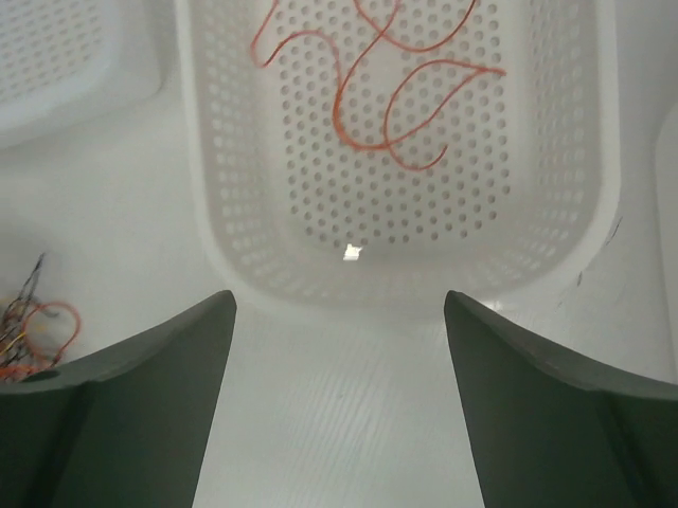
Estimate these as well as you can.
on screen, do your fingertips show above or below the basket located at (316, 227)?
below
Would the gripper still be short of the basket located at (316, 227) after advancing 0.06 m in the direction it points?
yep
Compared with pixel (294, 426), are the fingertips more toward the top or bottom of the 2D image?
top
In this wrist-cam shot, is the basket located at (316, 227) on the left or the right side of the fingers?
left
